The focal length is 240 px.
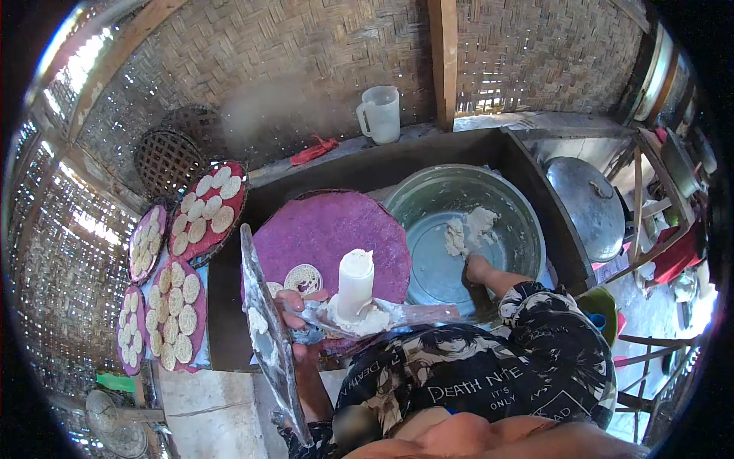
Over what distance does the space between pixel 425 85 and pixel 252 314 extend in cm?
77.1

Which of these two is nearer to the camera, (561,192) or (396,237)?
(396,237)

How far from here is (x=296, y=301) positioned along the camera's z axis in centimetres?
25.2

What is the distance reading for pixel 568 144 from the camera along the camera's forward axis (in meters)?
0.748

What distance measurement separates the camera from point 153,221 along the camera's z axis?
643 mm

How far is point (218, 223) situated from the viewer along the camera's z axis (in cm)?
54.6

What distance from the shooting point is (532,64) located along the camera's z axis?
0.539 metres

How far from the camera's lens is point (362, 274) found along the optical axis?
0.203 meters

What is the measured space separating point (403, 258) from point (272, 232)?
32.1cm

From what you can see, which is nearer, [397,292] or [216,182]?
[397,292]

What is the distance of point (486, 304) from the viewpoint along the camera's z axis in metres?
0.532

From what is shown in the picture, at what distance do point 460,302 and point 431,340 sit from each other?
0.317 metres

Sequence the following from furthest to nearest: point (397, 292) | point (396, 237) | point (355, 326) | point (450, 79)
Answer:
point (450, 79)
point (396, 237)
point (397, 292)
point (355, 326)

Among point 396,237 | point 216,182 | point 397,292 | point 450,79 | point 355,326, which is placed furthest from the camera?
point 216,182

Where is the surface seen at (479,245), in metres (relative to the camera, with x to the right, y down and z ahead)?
(0.333, 0.043, 0.643)

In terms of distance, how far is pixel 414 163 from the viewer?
2.510ft

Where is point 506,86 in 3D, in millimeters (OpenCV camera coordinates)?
(528, -550, 649)

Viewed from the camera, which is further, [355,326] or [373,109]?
[373,109]

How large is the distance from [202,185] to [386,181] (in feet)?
2.100

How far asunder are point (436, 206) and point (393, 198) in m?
0.185

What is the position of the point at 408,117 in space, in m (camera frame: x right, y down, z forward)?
(0.147, -0.406, 0.765)

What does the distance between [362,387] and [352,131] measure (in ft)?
2.522

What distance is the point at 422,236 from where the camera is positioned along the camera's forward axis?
26.82 inches
